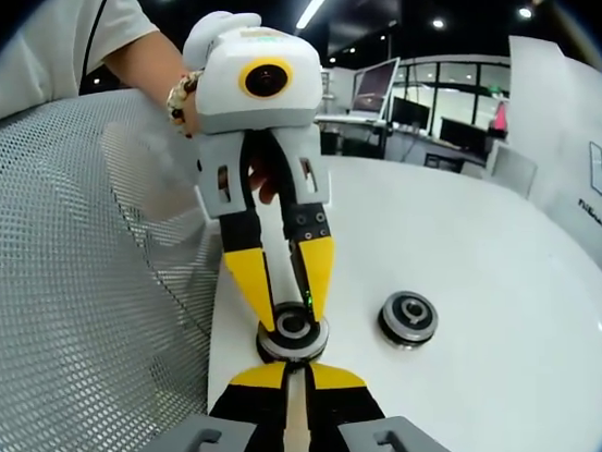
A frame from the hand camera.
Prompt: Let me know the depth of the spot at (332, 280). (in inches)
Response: about 7.4 in

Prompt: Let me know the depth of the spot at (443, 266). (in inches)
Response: about 8.4 in

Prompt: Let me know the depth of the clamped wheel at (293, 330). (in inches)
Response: about 4.7 in

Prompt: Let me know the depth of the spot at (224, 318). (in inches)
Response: about 5.7 in

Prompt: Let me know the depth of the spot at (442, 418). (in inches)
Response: about 3.2 in

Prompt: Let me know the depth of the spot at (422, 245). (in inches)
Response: about 9.6 in

